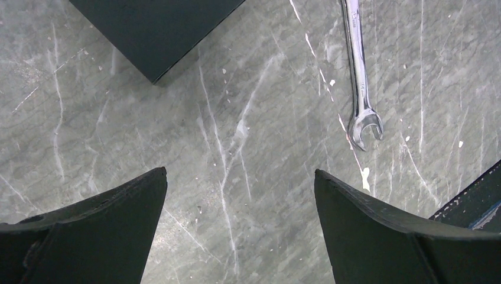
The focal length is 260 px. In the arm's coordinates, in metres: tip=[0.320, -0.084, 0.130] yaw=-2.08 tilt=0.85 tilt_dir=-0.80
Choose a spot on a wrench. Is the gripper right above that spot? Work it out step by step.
Wrench: pixel (366, 118)
Where the gripper would land: (209, 150)
Gap right in the picture ≈ 0.192 m
Gap up in the picture ≈ 0.036 m
Picture right, in the arm's axes = (cos(yaw), sin(yaw)) = (cos(-2.08), sin(-2.08)) = (-0.487, -0.873)
Picture up, in the arm's axes = (-sin(yaw), cos(yaw)) = (0.873, -0.487)
Move = gap right × picture right + gap up × picture up = 0.192 × (-0.487, -0.873) + 0.036 × (0.873, -0.487) = (-0.062, -0.185) m
New position = tip + move = (0.320, -0.084) + (-0.062, -0.185) = (0.258, -0.269) m
Distance to move = √((-0.062)² + (-0.185)²) = 0.195 m
Lined up (within 0.02 m)? 0.195 ≥ 0.02, so no
